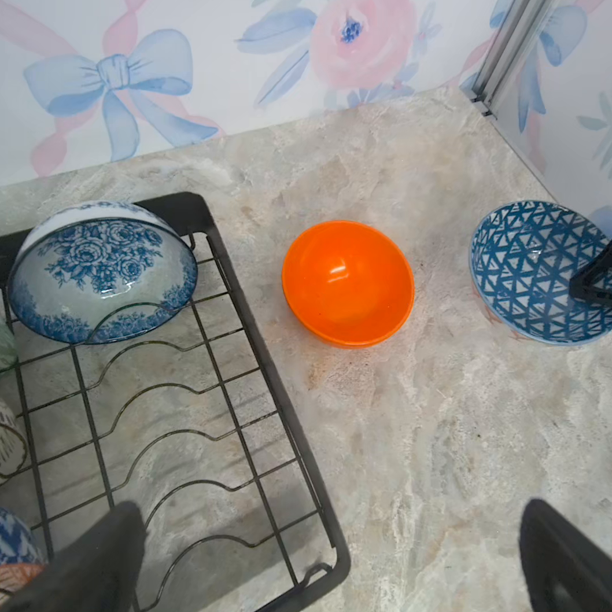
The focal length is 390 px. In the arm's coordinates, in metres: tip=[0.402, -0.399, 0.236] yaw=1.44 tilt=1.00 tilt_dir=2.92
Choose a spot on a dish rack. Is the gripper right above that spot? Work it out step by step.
Dish rack: pixel (276, 386)
Going straight down, the gripper lands at: (284, 537)
Offset right in the image ≈ -0.013 m
Offset up in the image ≈ 0.088 m
Image right, in the arm's axes = (cos(yaw), sin(yaw)) = (cos(1.44), sin(1.44)) = (0.130, 0.991)
Image up, in the arm's axes = (-sin(yaw), cos(yaw)) = (-0.991, 0.130)
Move = offset right × image right + offset up × image up = -0.013 × (0.130, 0.991) + 0.088 × (-0.991, 0.130) = (-0.089, -0.001) m
Target = tip + move = (0.402, -0.399) + (-0.089, -0.001) = (0.313, -0.400) m
Distance to move = √((-0.089)² + (-0.001)²) = 0.089 m
Lined up (within 0.02 m)? 0.089 ≥ 0.02, so no
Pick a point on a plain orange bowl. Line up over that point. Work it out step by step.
Plain orange bowl: pixel (347, 285)
Going straight down, the gripper lands at: (284, 537)
Offset right in the image ≈ 0.046 m
Offset up in the image ≈ 0.186 m
Image right, in the arm's axes = (cos(yaw), sin(yaw)) = (cos(1.44), sin(1.44)) = (0.130, 0.991)
Image up, in the arm's axes = (-sin(yaw), cos(yaw)) = (-0.991, 0.130)
Move = offset right × image right + offset up × image up = 0.046 × (0.130, 0.991) + 0.186 × (-0.991, 0.130) = (-0.178, 0.070) m
Target = tip + move = (0.402, -0.399) + (-0.178, 0.070) = (0.224, -0.329) m
Distance to move = √((-0.178)² + 0.070²) = 0.191 m
Lined up to begin with (within 0.02 m)? 0.191 ≥ 0.02, so no
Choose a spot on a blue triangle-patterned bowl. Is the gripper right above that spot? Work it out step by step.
Blue triangle-patterned bowl: pixel (534, 269)
Going straight down, the gripper lands at: (284, 537)
Offset right in the image ≈ 0.199 m
Offset up in the image ≈ 0.186 m
Image right, in the arm's axes = (cos(yaw), sin(yaw)) = (cos(1.44), sin(1.44)) = (0.130, 0.991)
Image up, in the arm's axes = (-sin(yaw), cos(yaw)) = (-0.991, 0.130)
Move = offset right × image right + offset up × image up = 0.199 × (0.130, 0.991) + 0.186 × (-0.991, 0.130) = (-0.158, 0.221) m
Target = tip + move = (0.402, -0.399) + (-0.158, 0.221) = (0.244, -0.178) m
Distance to move = √((-0.158)² + 0.221²) = 0.272 m
Lined up (within 0.02 m)? 0.272 ≥ 0.02, so no
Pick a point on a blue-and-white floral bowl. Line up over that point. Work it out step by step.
Blue-and-white floral bowl: pixel (102, 273)
Going straight down, the gripper lands at: (284, 537)
Offset right in the image ≈ -0.159 m
Offset up in the image ≈ 0.174 m
Image right, in the arm's axes = (cos(yaw), sin(yaw)) = (cos(1.44), sin(1.44)) = (0.130, 0.991)
Image up, in the arm's axes = (-sin(yaw), cos(yaw)) = (-0.991, 0.130)
Move = offset right × image right + offset up × image up = -0.159 × (0.130, 0.991) + 0.174 × (-0.991, 0.130) = (-0.193, -0.135) m
Target = tip + move = (0.402, -0.399) + (-0.193, -0.135) = (0.209, -0.534) m
Distance to move = √((-0.193)² + (-0.135)²) = 0.236 m
Lined up to begin with (within 0.02 m)? 0.236 ≥ 0.02, so no
